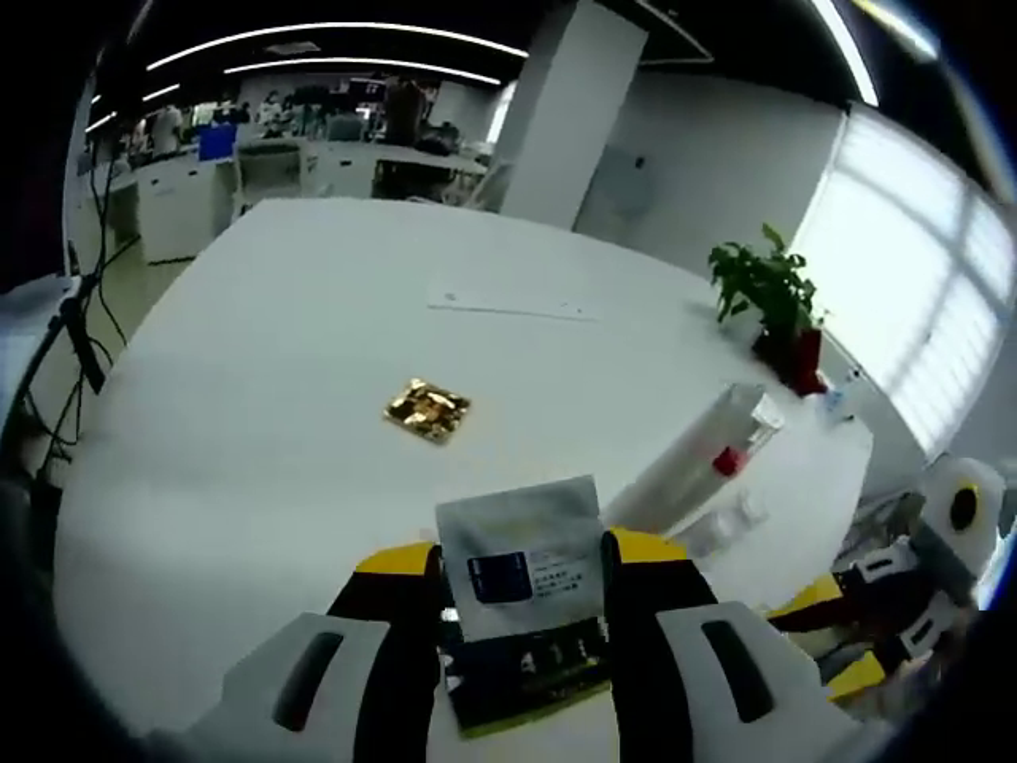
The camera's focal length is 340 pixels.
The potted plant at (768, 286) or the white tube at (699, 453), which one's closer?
Should be the white tube.
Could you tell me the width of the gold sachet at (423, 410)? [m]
Just about 0.064 m.
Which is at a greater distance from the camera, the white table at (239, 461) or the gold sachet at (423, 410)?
the gold sachet
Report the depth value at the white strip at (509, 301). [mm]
Maybe 526 mm.
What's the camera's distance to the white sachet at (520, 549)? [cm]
9.5 cm, roughly.
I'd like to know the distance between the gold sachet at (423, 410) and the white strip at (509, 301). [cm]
I'd say 28.0 cm.
